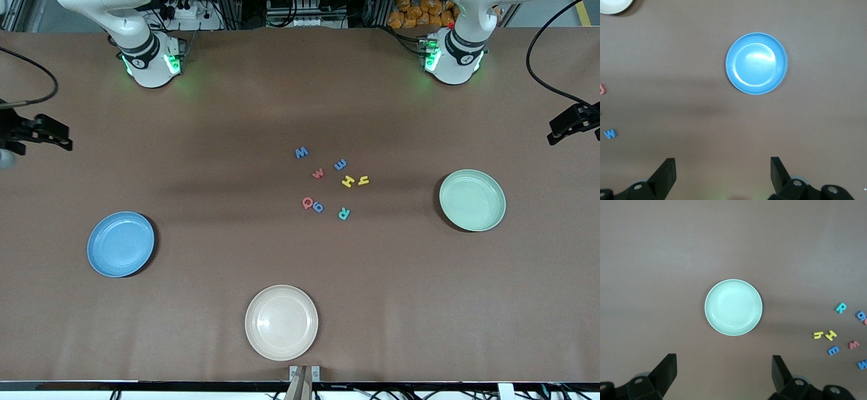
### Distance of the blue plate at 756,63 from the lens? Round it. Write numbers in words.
Fifty-four centimetres.

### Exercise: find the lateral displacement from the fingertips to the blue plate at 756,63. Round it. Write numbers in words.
Nine centimetres to the right.

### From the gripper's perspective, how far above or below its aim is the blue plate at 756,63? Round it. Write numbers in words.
Fourteen centimetres up.

